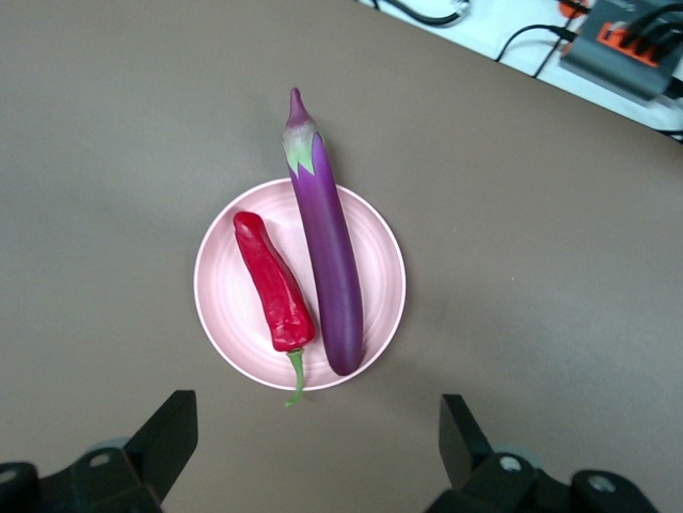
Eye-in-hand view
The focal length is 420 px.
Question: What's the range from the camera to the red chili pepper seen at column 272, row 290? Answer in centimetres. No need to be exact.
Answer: 37 centimetres

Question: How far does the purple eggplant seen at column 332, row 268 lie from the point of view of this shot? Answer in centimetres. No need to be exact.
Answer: 36 centimetres

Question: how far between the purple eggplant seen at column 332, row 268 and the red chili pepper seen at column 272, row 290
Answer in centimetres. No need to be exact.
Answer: 6 centimetres

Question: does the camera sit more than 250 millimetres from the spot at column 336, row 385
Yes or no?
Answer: yes

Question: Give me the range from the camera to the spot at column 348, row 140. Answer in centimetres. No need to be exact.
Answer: 41 centimetres

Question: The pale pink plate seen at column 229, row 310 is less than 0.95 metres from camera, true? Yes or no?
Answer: yes

